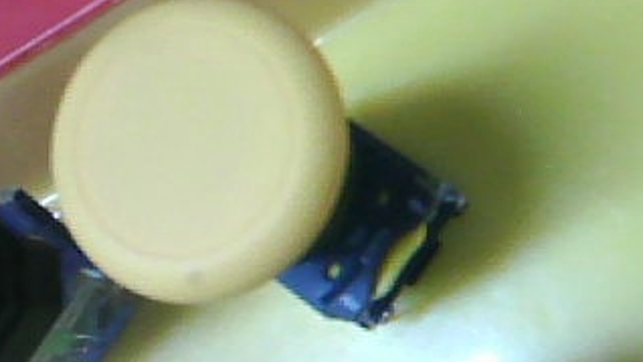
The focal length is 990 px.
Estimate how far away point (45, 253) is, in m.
0.18
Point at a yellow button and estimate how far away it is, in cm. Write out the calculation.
Position in the image: (201, 128)
Endpoints: (162, 5), (237, 291)
Apparent size = sqrt((237 - 162)^2 + (291 - 5)^2) = 296 px
True size ≈ 3.7 cm
Distance = focal length * true size / apparent size = 990 * 3.7 / 296 = 12.4 cm
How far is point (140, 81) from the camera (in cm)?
12.4
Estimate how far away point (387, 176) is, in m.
0.16
